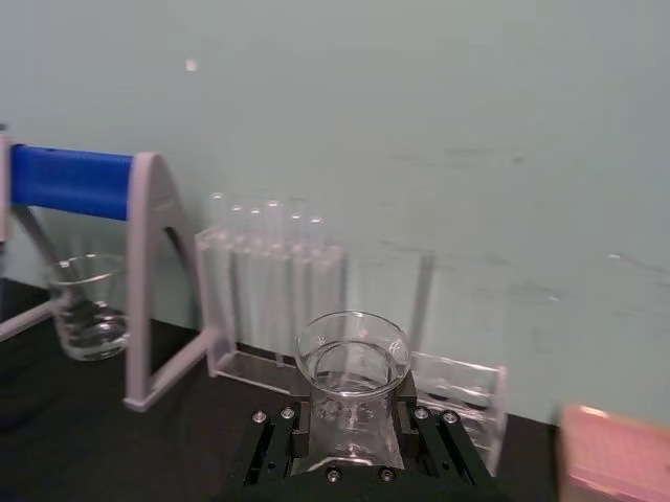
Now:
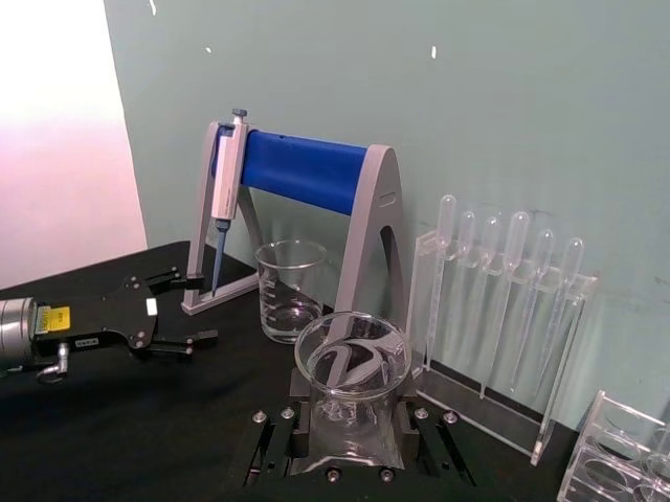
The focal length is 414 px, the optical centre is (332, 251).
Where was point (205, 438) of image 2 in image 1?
out of view
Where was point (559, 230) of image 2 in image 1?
[313, 212]
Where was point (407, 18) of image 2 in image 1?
[161, 34]
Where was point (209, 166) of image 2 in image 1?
out of view
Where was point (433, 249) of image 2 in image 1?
[214, 242]
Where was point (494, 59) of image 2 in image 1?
[239, 72]
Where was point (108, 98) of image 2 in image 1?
out of view
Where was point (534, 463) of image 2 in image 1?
hidden
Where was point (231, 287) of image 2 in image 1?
[26, 315]
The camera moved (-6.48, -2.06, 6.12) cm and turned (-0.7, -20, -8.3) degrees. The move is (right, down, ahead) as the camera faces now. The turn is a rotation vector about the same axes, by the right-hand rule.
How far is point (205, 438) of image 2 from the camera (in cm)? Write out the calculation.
Same point in image 1: out of view, so can't triangulate
Depth by eye ≈ 40.0 cm
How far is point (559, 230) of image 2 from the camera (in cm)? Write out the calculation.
Same point in image 1: (313, 212)
Lens distortion: small
Without the rotation = (313, 212) rotated by (0.7, 20, 8.3) degrees = (468, 213)
Parallax in x = 468 − 559 = -91 px
Pixels from centre = 468 − 332 = 136 px
Depth = (focal length × move right − pixels from centre × move ahead) / parallax = (414 × (-6.48) − 136 × 6.12) / (-91) = (-2682.72 − 832.32) / (-91) = -3515.04 / (-91) = 38.6 cm
